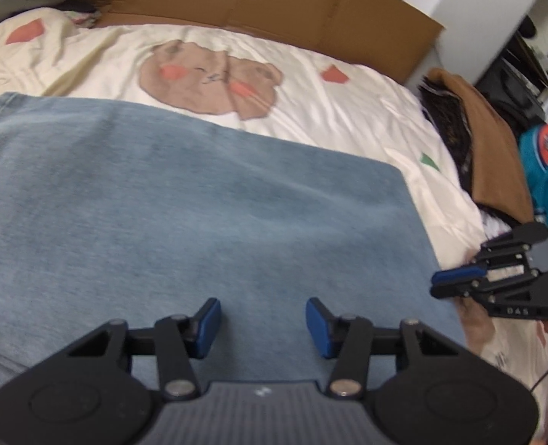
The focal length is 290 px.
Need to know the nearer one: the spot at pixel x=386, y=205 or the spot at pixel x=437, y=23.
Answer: spot at pixel x=386, y=205
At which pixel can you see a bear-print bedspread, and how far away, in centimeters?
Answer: x=342, y=103, 39 cm
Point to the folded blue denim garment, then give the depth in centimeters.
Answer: x=190, y=217, 19 cm
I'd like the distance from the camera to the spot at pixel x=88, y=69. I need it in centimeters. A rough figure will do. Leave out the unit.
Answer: 27
